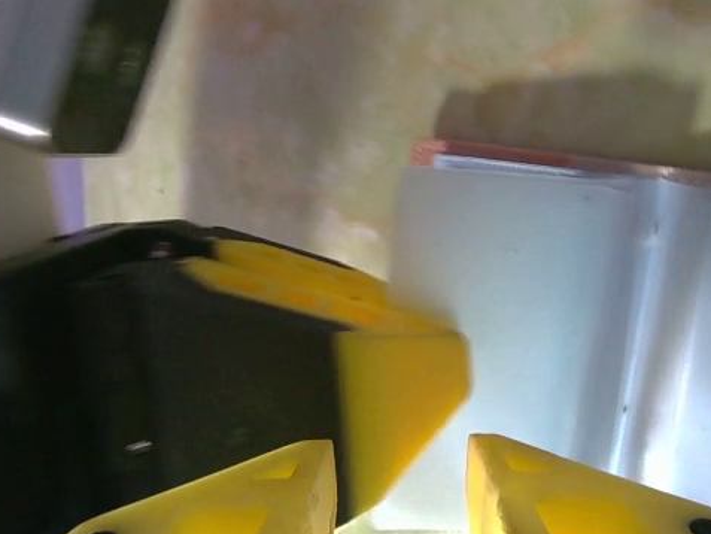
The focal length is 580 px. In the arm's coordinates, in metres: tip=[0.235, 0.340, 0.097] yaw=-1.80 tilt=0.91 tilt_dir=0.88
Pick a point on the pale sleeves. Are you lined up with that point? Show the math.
Pale sleeves: at (535, 297)
Spot straight below the gripper: (624, 370)
Gap right in the image ≈ -0.011 m
Gap up in the image ≈ 0.019 m
Image right, in the arm's axes = (cos(yaw), sin(yaw)) = (cos(-1.80), sin(-1.80)) = (-0.227, -0.974)
Image up, in the arm's axes = (-sin(yaw), cos(yaw)) = (0.974, -0.227)
Move = gap right * image right + gap up * image up = -0.011 * (-0.227, -0.974) + 0.019 * (0.974, -0.227) = (0.021, 0.006) m
Target = tip + move = (0.235, 0.340) + (0.021, 0.006) = (0.256, 0.346) m
Distance to move = sqrt(0.021^2 + 0.006^2) = 0.022 m
Lined up (within 0.02 m)? 0.022 >= 0.02, so no
